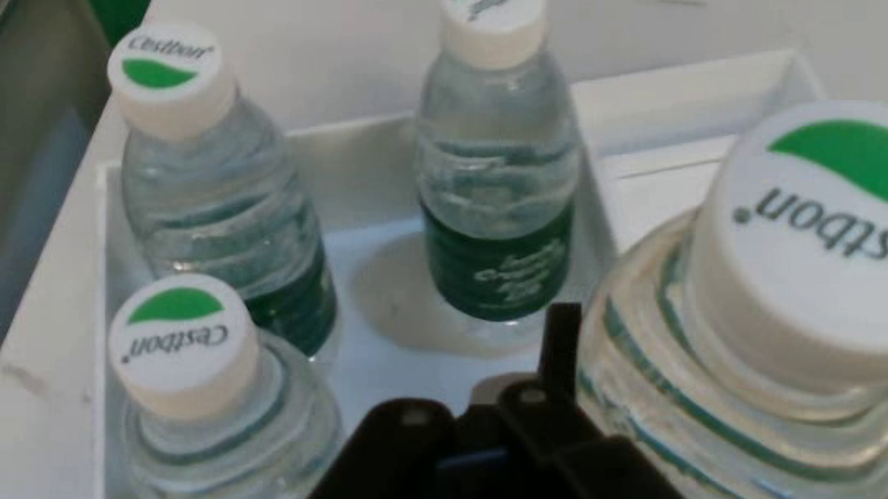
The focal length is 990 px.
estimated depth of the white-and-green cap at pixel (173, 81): 0.280 metres
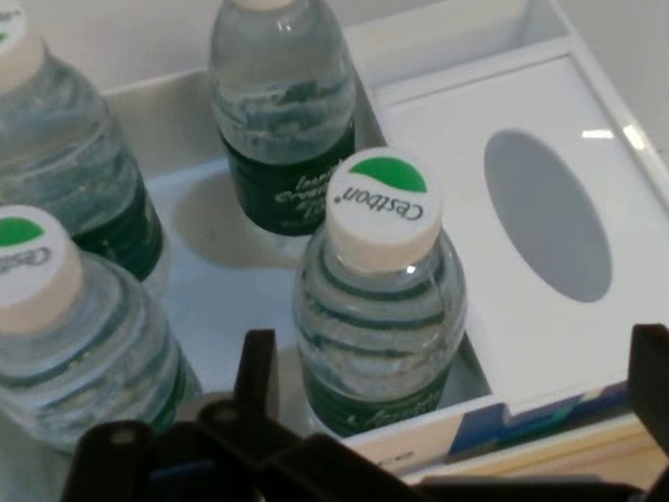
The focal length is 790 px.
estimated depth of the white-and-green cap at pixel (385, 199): 0.212 metres
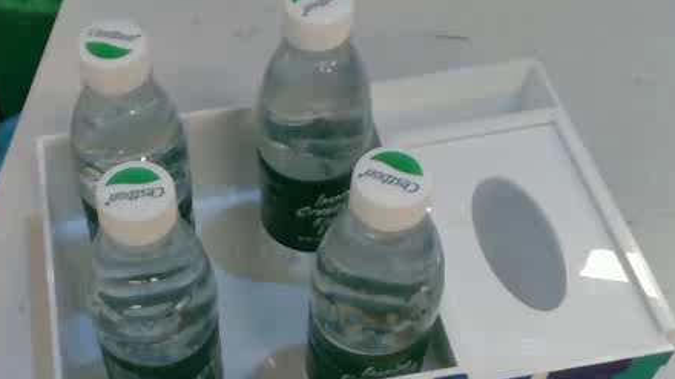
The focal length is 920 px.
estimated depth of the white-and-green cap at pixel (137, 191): 0.367 metres
